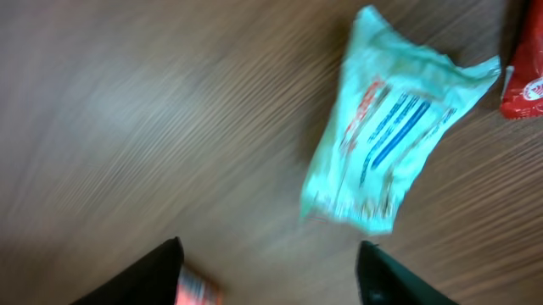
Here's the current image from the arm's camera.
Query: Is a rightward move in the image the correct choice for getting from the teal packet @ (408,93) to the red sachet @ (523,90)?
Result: yes
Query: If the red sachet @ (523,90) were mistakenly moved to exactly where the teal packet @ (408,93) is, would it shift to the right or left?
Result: left
